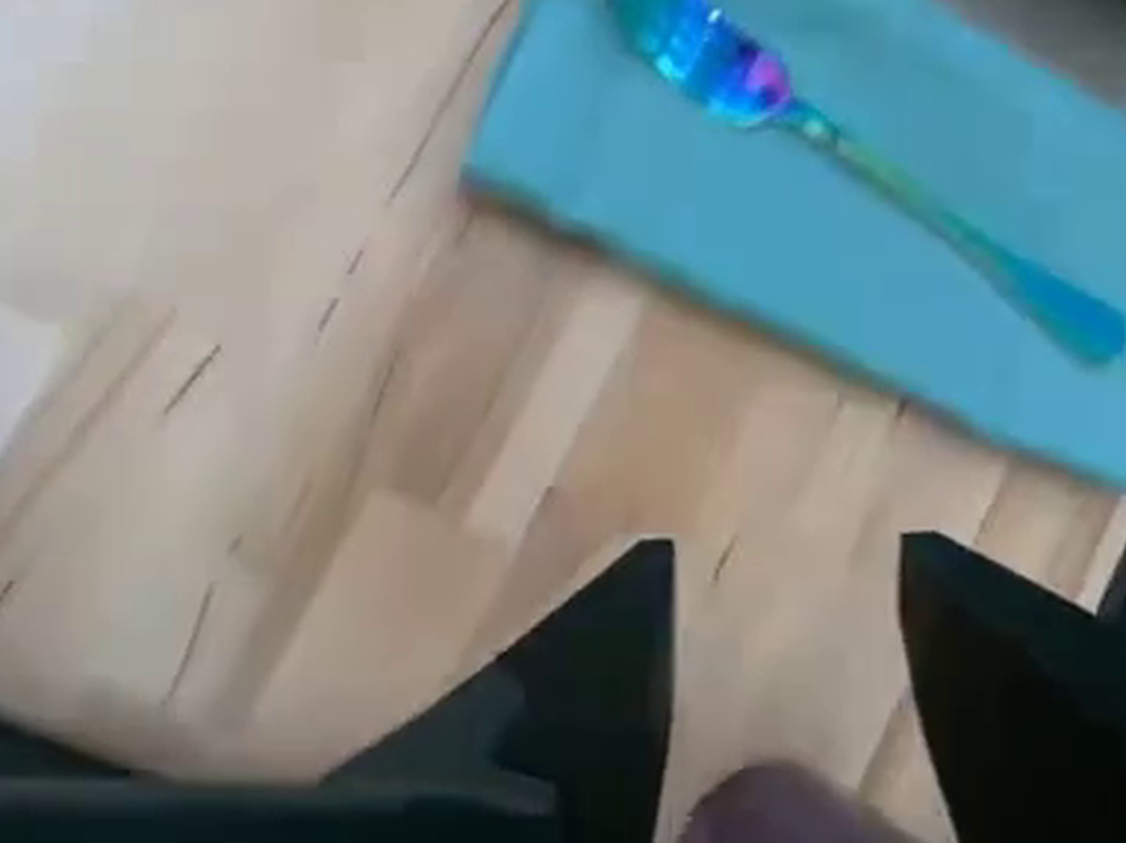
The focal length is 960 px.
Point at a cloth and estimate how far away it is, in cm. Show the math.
Location: (705, 198)
Edges: (786, 333), (944, 10)
Span in the image = √((944 − 786)² + (333 − 10)²) = 360 px
Actual span ≈ 11.3 cm
Depth = focal length × actual span / span in the image = 960 × 11.3 / 360 = 30.1 cm
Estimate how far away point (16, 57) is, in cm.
25.1
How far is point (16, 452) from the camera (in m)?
0.252
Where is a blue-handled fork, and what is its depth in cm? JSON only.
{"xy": [726, 69], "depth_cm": 28.1}
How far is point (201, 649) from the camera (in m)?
0.262
